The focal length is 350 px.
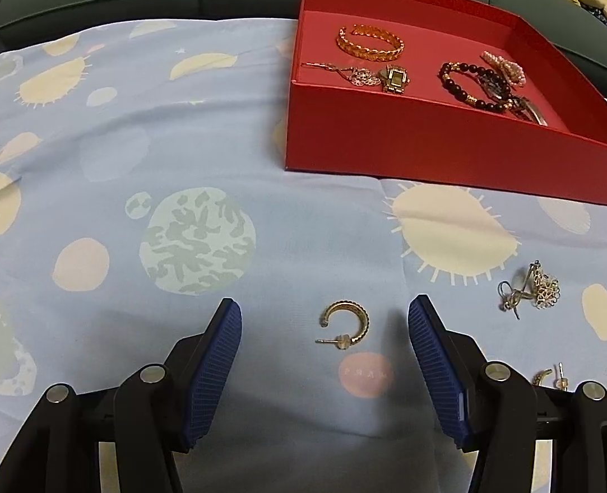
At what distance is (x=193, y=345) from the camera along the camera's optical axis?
0.302 ft

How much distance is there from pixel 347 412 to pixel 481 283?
80 mm

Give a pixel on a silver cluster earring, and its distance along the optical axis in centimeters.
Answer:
[532, 288], 13.7 centimeters

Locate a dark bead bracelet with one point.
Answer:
(473, 85)

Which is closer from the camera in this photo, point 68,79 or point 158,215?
point 158,215

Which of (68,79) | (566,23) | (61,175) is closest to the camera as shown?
(61,175)

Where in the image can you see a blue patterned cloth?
(190,134)

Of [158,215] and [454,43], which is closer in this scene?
[158,215]

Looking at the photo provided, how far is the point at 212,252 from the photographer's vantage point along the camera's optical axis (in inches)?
5.47

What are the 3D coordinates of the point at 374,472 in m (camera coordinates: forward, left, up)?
(0.097, -0.022, -0.076)

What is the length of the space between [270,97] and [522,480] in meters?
0.211

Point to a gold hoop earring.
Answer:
(344, 325)

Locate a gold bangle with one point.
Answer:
(371, 42)

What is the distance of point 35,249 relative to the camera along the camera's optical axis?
13.1 centimetres

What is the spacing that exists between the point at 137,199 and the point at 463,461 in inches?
6.89

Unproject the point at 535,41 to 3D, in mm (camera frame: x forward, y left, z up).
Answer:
(243, -230, 201)

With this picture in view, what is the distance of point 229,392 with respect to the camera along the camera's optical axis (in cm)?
10.9

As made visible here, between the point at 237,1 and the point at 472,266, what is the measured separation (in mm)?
761

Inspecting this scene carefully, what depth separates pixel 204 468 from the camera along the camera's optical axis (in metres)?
0.094

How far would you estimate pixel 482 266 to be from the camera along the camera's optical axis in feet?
0.466

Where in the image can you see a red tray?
[454,148]

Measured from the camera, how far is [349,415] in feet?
0.353

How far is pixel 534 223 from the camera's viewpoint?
0.524ft
